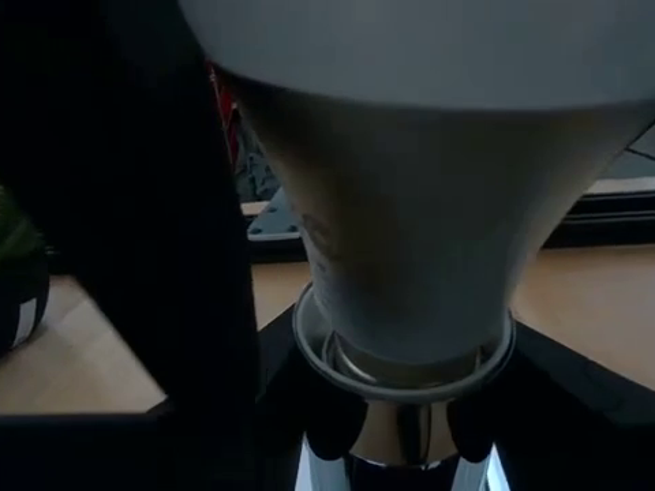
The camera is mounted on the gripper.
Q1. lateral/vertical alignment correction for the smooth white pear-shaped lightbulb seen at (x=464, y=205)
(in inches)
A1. 0.1 inches to the right, 1.7 inches up

